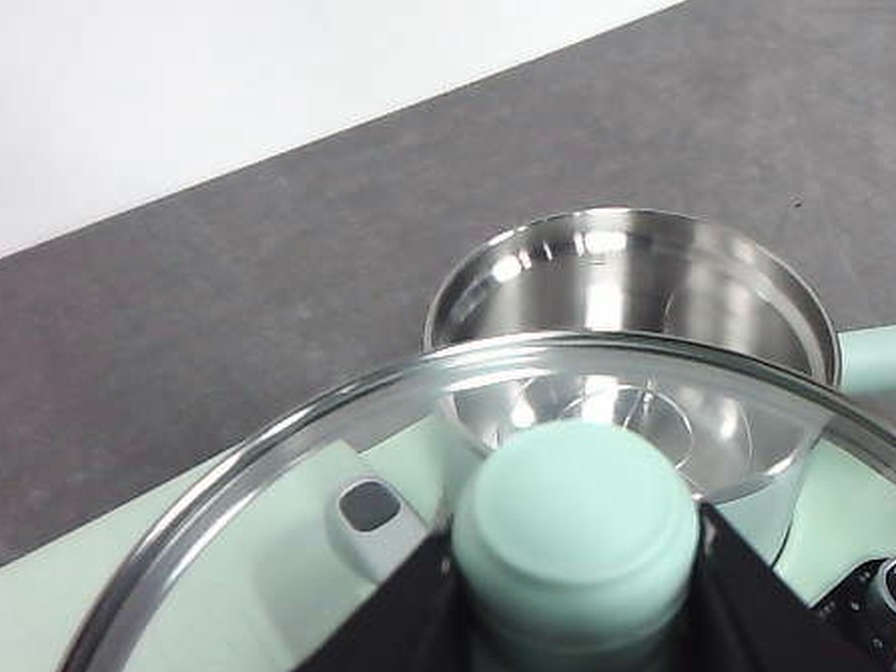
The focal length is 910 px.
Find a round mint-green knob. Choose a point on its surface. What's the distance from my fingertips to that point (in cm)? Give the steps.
Where the fingertips would meet: at (585, 540), depth: about 12.3 cm
Round mint-green knob: at (574, 532), depth: about 10.3 cm
Forward = object depth - fingertip depth = 10.3 - 12.3 = -2.0 cm
Right of the fingertips: about -0.1 cm
Down from the fingertips: about -0.6 cm
Distance = sqrt(forward^2 + right^2 + down^2) = sqrt((-2.0)^2 + (-0.1)^2 + (-0.6)^2) = 2.1 cm
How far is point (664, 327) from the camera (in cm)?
38.3
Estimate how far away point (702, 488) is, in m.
0.177
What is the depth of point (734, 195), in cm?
65.3
